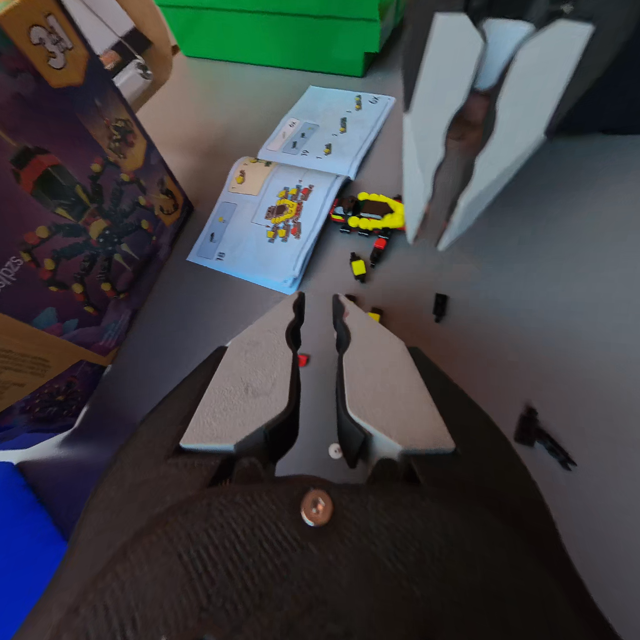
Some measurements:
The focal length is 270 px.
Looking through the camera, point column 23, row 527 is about 14.3 cm away.
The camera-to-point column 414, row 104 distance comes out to 13.4 cm.
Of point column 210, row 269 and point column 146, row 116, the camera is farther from point column 146, row 116.
